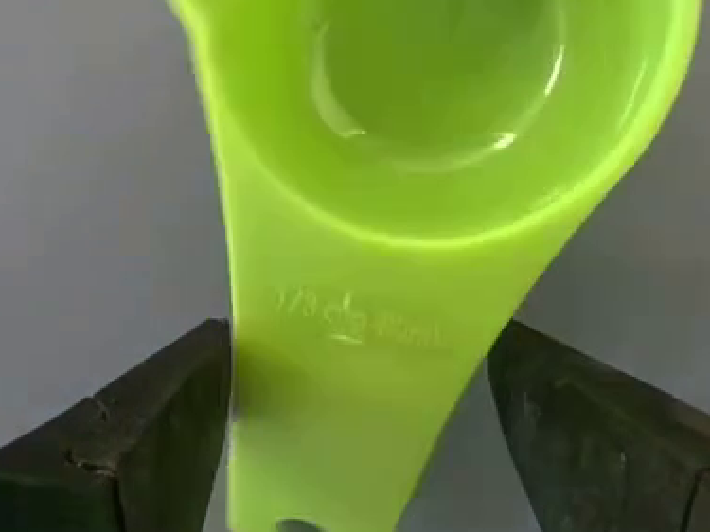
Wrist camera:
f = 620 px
distance camera to the green cup at pixel column 442, row 33: 107 millimetres
the green cup at pixel column 442, row 33 vertical alignment error from the gripper's centerline, hand camera: 53 millimetres up
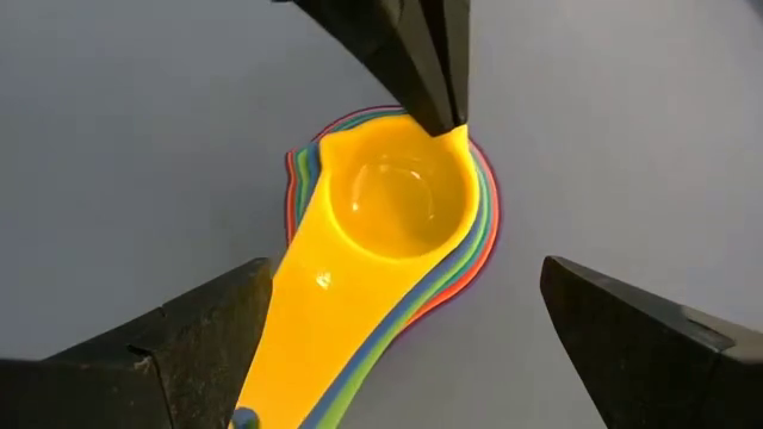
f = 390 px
distance camera to the yellow measuring cup at pixel column 390, row 213: 138 millimetres
the yellow measuring cup at pixel column 390, row 213 vertical alignment error from the gripper's centerline, hand camera: 8 millimetres up
